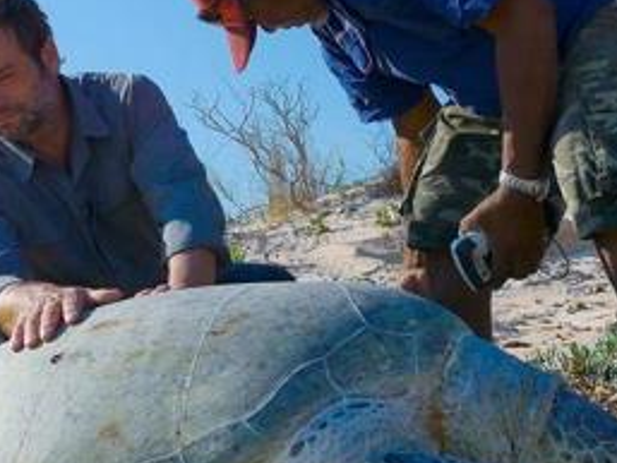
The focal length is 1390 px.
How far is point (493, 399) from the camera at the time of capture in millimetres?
2486

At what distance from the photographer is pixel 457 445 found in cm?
249

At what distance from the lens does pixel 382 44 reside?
124 inches

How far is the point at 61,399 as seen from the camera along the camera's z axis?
2.48 meters

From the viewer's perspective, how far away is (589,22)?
9.35ft

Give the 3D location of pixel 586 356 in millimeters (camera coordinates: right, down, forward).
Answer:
(795, 355, 4023)

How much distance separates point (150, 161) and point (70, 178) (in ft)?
0.68

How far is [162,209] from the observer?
123 inches

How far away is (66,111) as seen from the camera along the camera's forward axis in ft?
10.5

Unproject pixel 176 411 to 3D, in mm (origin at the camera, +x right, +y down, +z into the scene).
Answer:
(-223, 303, 2354)

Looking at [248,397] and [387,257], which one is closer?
[248,397]

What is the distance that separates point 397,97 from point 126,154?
30.4 inches

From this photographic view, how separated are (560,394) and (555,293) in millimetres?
4503

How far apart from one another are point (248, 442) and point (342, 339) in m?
0.27

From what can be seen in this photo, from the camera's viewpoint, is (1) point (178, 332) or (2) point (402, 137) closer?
(1) point (178, 332)

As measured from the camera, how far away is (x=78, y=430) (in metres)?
2.40

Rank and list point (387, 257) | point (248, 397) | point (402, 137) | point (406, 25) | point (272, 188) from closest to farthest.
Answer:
1. point (248, 397)
2. point (406, 25)
3. point (402, 137)
4. point (387, 257)
5. point (272, 188)

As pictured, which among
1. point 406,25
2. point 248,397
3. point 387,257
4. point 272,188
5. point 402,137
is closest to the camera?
point 248,397

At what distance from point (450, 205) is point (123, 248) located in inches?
31.6

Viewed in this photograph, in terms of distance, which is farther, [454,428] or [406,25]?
[406,25]

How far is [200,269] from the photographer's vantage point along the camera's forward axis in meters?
3.01

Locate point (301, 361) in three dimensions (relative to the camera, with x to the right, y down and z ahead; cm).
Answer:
(-1, 22, 241)

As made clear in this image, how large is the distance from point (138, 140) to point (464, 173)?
0.77 metres
